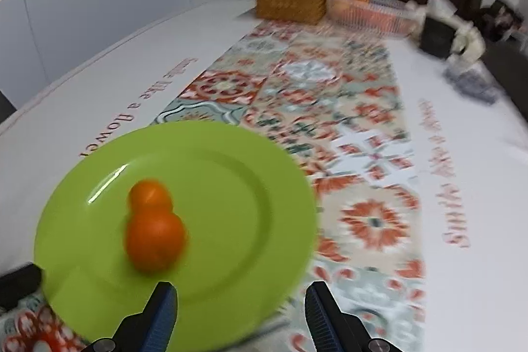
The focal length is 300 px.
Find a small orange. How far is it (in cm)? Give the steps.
Pixel: (148, 194)
Endpoints: (128, 195), (169, 194)
Size in the image = √((169 - 128)² + (195 - 194)²) = 41 px
Physical size ≈ 2.9 cm
Depth = focal length · physical size / size in the image = 300 · 2.9 / 41 = 21.2 cm
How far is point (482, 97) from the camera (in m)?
0.391
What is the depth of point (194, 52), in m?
0.481
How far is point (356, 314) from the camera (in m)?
0.179
